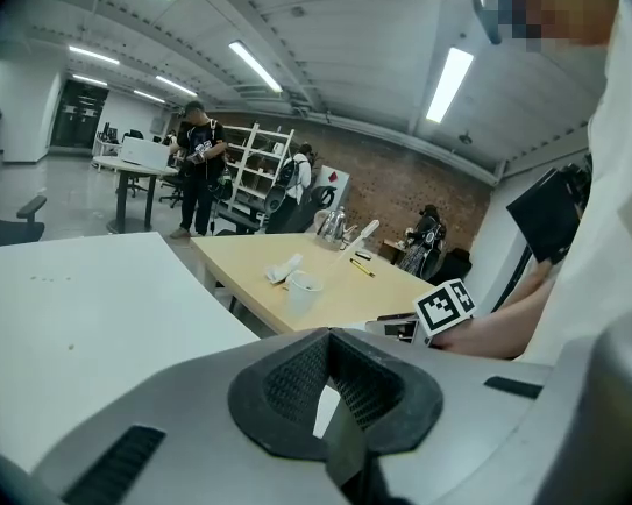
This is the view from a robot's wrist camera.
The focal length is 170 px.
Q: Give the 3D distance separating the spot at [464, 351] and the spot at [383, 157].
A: It comes to 3.63 m.
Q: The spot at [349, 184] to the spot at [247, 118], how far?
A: Approximately 3.38 m.
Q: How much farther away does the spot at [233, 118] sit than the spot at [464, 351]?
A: 3.66 m.
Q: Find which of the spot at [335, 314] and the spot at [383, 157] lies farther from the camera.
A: That's the spot at [383, 157].
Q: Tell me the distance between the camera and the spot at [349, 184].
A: Depth: 3.04 m.
